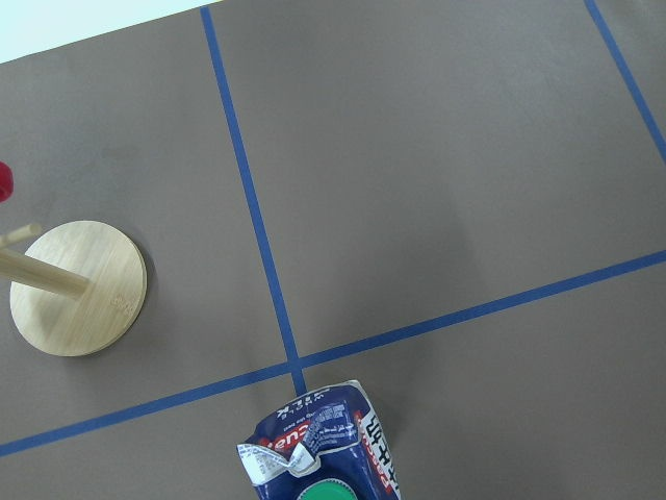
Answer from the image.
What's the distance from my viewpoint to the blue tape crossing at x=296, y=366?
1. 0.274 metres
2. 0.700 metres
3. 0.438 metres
3.
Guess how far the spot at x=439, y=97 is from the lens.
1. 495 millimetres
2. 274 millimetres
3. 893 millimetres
1.
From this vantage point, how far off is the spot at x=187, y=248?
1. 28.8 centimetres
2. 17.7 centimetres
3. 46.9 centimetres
3.
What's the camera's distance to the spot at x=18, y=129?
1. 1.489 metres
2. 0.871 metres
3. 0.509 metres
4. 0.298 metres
3.
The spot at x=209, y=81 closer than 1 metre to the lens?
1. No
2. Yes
2.
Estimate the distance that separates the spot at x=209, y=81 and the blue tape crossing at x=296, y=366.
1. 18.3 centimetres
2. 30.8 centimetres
2.
